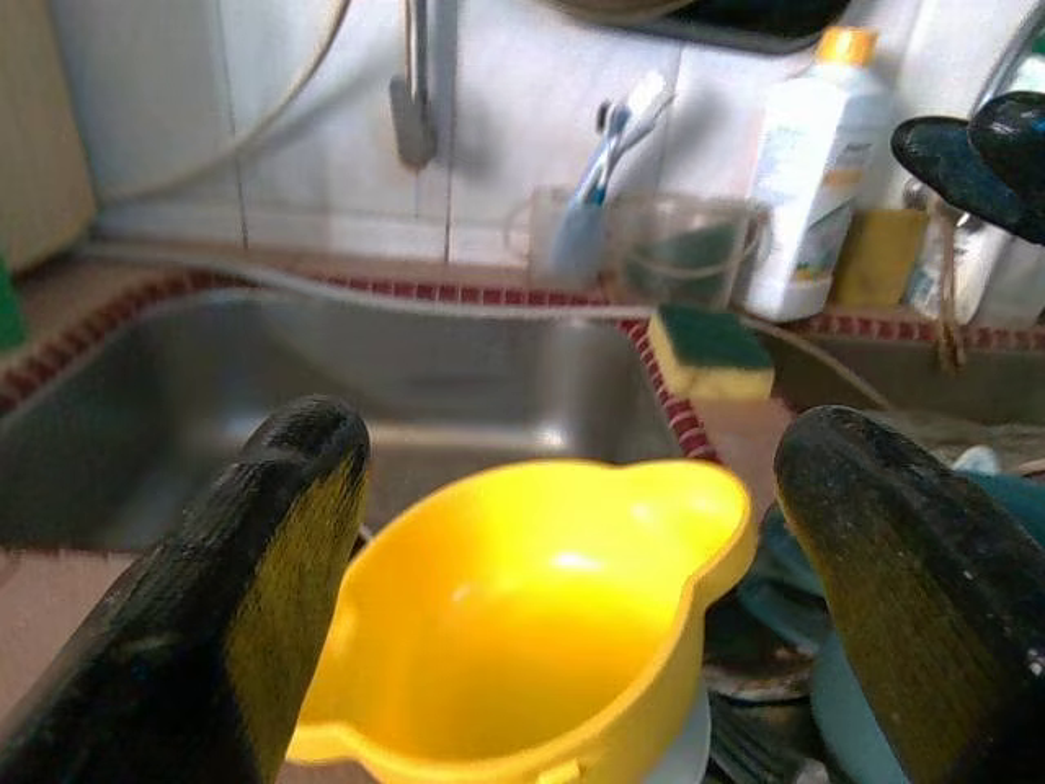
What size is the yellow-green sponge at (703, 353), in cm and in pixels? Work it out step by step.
Physical span: about 7.5 cm
Edge pixels: (655, 353), (766, 353)
Span in the image = 766 - 655 = 111 px
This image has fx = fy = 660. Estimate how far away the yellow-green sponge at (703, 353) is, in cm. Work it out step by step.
Distance = focal length * physical span / span in the image = 660 * 7.5 / 111 = 44.6 cm
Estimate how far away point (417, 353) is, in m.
0.565
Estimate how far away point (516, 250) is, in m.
0.609
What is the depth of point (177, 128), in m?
0.550
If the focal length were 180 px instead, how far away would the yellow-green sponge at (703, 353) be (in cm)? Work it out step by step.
Distance = focal length * physical span / span in the image = 180 * 7.5 / 111 = 12.2 cm
